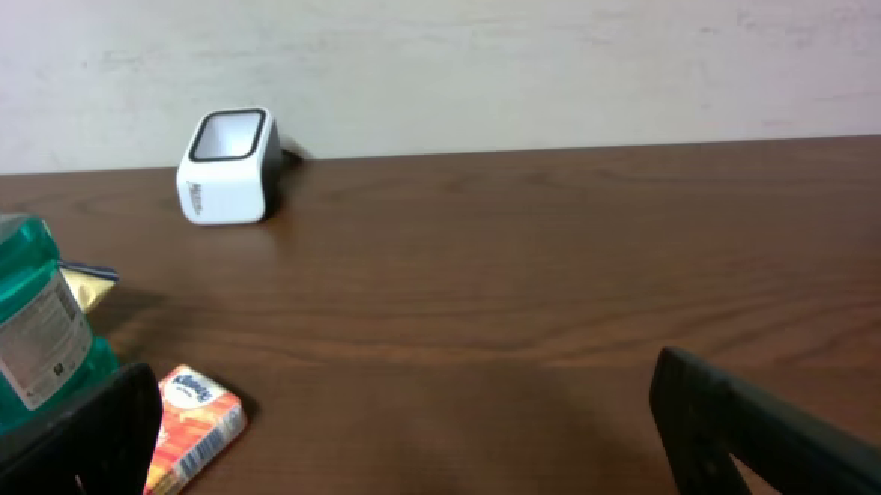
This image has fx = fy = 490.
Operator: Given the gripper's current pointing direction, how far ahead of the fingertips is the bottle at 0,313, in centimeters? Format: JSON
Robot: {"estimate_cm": 13}
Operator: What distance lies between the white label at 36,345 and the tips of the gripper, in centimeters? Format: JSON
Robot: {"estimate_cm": 26}
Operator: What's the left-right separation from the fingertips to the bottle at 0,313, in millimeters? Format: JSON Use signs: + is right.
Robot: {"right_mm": -199}
